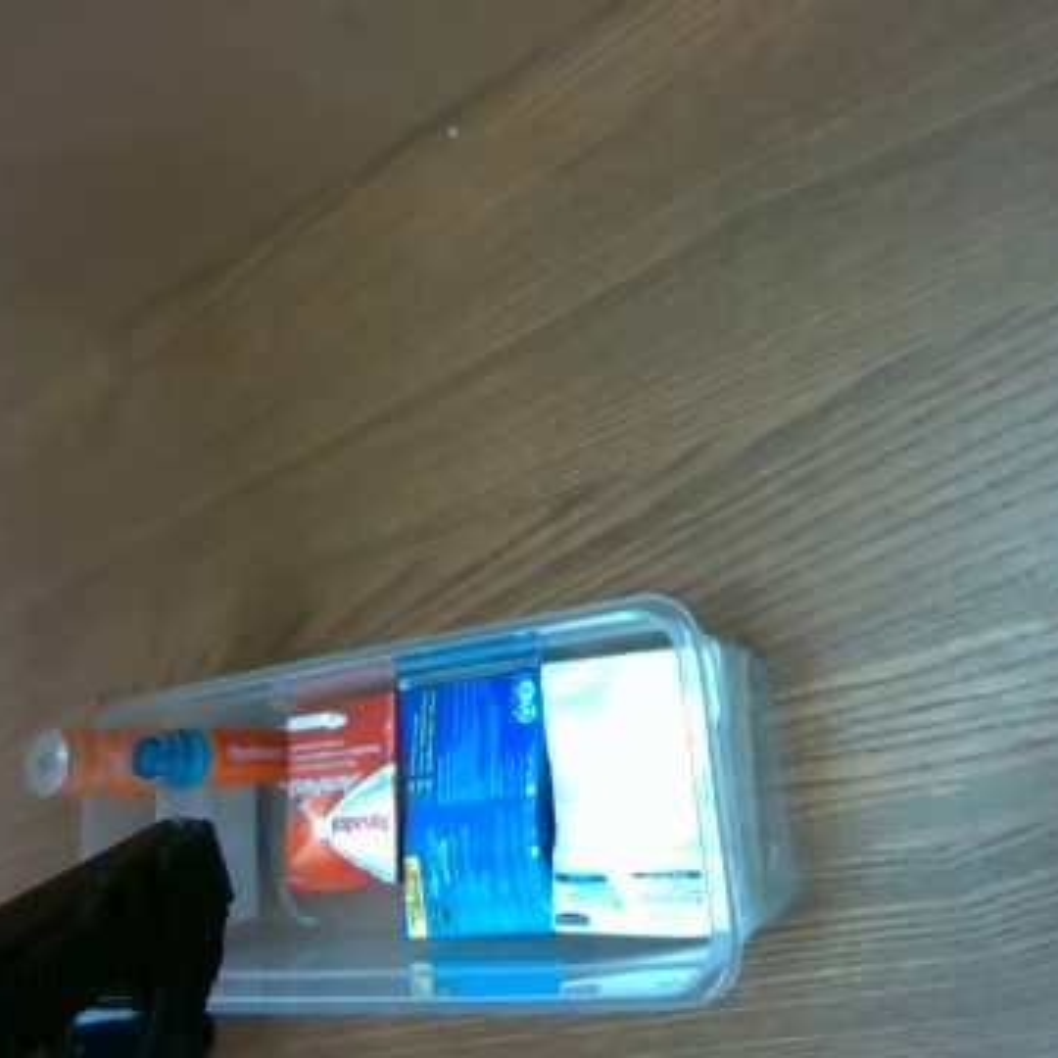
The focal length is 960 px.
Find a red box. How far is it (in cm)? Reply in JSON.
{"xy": [342, 733], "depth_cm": 46.5}
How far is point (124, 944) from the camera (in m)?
0.08
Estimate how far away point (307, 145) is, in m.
0.56
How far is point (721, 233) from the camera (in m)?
0.45
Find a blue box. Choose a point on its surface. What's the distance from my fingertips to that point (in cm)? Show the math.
Where the fingertips would meet: pixel (662, 875), depth: about 9.5 cm
Blue box: pixel (474, 759), depth: about 41.9 cm
Forward = object depth - fingertip depth = 41.9 - 9.5 = 32.4 cm
Right of the fingertips: about -8.3 cm
Down from the fingertips: about 6.8 cm
Total distance = sqrt(forward^2 + right^2 + down^2) = sqrt(32.4^2 + (-8.3)^2 + 6.8^2) = 34.1 cm
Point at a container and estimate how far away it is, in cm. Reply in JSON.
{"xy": [324, 956], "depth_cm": 44.0}
